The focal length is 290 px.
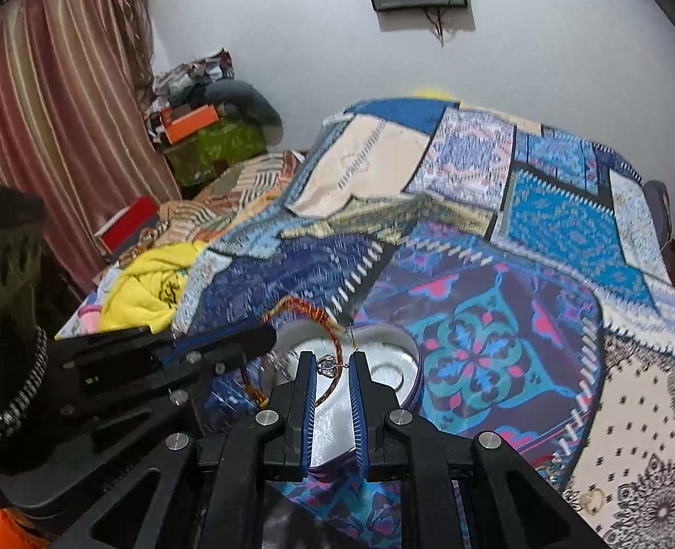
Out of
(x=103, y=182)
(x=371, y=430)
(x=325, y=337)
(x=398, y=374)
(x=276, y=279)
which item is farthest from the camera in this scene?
(x=103, y=182)

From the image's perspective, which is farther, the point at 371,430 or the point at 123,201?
the point at 123,201

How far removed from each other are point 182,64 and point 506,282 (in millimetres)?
1792

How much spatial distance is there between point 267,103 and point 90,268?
1344 millimetres

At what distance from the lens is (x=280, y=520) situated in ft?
0.39

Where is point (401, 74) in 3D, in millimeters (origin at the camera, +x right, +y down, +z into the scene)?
(297, -913, 1067)

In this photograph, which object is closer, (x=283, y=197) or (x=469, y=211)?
(x=469, y=211)

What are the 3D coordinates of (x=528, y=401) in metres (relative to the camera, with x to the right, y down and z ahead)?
(0.122, 0.077, 0.140)

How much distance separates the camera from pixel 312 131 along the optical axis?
148.2cm

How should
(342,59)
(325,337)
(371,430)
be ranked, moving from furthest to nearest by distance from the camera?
(342,59)
(325,337)
(371,430)

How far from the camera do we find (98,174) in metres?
1.18

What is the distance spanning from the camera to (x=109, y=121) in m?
1.12

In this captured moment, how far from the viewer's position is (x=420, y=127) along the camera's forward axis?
1.766 feet

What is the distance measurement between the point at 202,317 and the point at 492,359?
0.914ft

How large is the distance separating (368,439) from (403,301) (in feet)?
0.49

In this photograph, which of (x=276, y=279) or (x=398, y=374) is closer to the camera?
(x=398, y=374)

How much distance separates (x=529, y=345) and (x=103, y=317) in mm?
602

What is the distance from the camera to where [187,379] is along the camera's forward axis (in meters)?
0.09

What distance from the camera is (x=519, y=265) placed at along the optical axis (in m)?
0.22

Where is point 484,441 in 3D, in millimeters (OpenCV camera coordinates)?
(41, 45, 62)

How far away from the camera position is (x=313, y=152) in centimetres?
54.2

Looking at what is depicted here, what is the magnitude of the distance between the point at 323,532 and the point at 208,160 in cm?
156.0

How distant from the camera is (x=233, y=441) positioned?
0.208 feet
